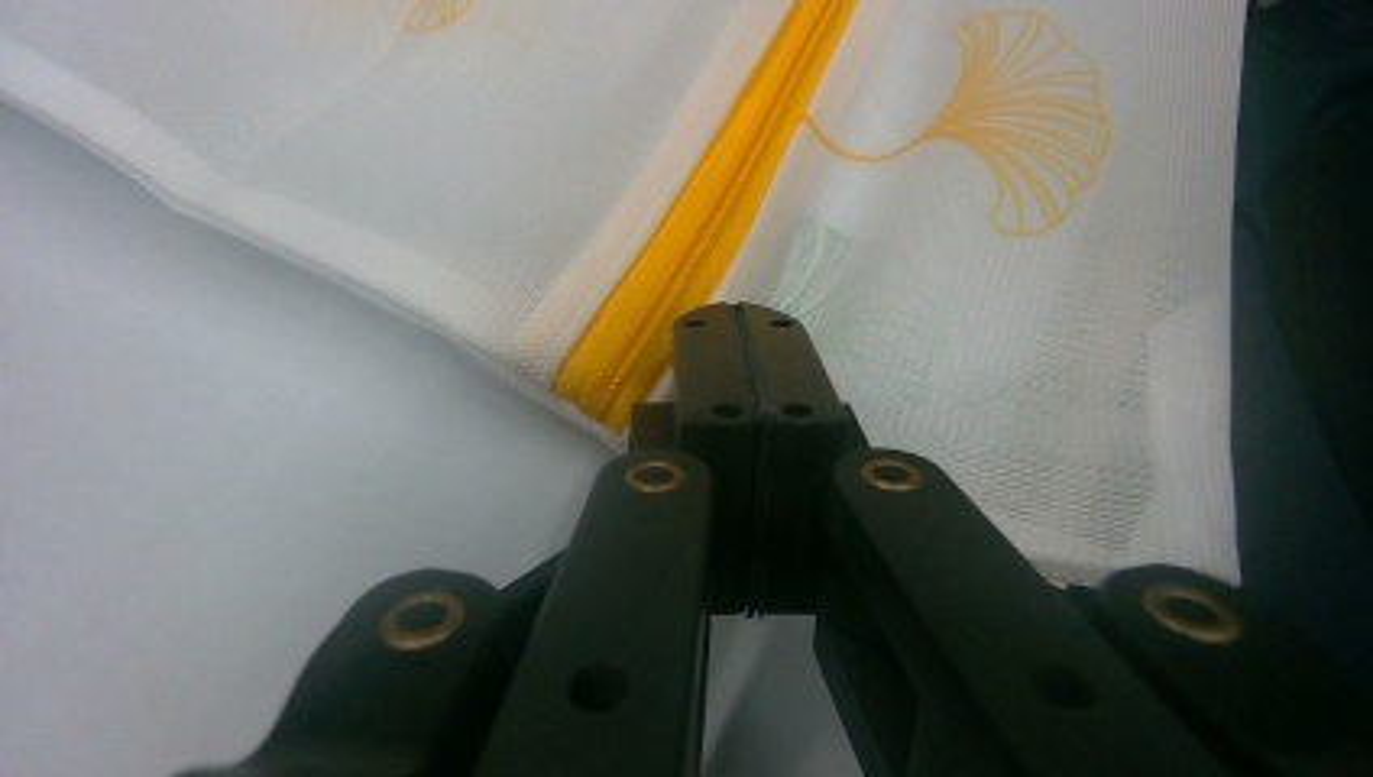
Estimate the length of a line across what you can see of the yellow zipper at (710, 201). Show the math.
Actual span ≈ 1.3 cm
Edge pixels: (684, 184), (749, 226)
Span in the image = √((749 − 684)² + (226 − 184)²) = 77 px
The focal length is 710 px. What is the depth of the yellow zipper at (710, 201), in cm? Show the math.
Distance from the camera = focal length × actual span / span in the image = 710 × 1.3 / 77 = 12.0 cm
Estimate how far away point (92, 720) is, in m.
0.088
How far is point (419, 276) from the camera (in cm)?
11.1
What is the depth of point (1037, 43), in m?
0.143
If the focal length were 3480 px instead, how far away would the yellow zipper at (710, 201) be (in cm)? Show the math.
Distance from the camera = focal length × actual span / span in the image = 3480 × 1.3 / 77 = 58.8 cm
